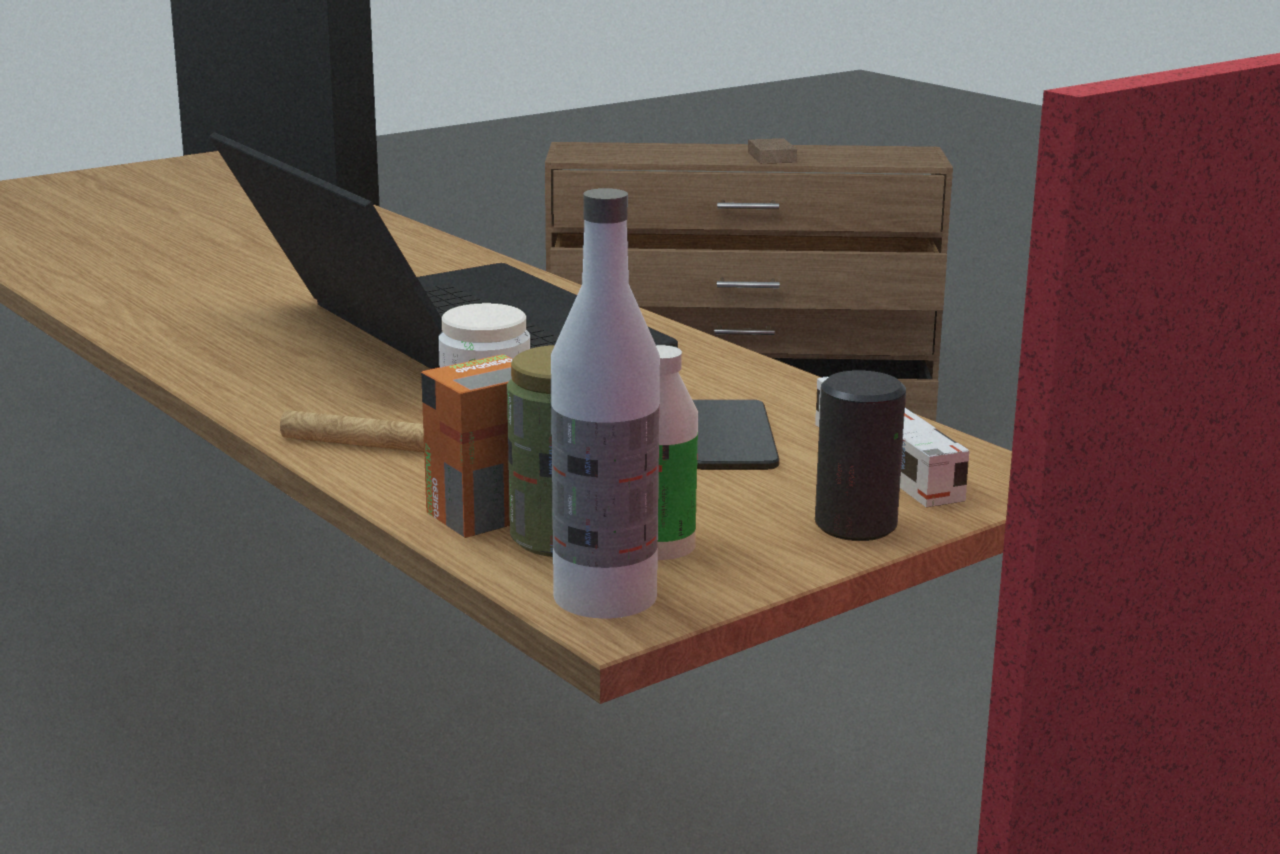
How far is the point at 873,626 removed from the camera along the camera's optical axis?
285.0 cm

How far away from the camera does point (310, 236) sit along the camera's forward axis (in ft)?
5.965

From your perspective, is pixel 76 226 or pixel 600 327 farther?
pixel 76 226

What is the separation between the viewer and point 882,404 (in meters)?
1.373

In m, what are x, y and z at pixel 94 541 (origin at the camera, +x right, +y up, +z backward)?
(-0.948, -0.199, -3.128)

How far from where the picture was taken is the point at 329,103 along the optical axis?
3332 mm

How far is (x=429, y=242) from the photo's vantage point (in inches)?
88.43

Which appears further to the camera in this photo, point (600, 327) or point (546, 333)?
point (546, 333)

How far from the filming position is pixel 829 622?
286.2cm

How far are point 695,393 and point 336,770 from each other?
98.1 centimetres

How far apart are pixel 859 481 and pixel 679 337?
536 mm

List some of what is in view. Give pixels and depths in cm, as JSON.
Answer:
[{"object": "can", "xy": [859, 455], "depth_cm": 138.6}, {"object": "phone", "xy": [735, 435], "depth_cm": 160.7}]

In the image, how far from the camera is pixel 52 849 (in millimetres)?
2262

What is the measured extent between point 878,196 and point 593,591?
2.069 m

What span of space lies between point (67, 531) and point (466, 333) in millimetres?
1788

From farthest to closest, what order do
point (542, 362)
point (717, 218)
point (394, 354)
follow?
point (717, 218), point (394, 354), point (542, 362)

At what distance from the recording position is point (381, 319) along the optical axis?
1.821 meters

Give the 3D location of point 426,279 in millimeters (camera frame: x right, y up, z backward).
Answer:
(-243, 168, -2050)
